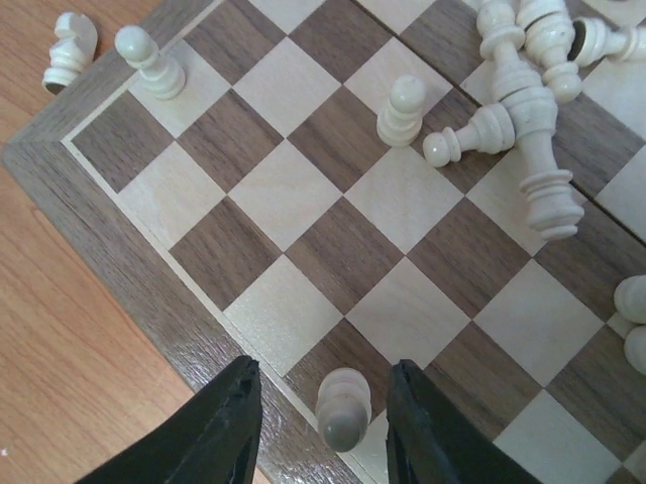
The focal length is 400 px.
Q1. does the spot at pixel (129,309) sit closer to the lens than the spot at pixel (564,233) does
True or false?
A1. false

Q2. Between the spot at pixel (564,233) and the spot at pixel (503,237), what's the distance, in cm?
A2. 2

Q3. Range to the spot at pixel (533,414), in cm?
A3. 12

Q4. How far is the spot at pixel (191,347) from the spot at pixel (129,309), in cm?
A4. 3

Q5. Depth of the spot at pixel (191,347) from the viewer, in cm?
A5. 14

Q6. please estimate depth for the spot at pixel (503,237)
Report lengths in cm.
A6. 13

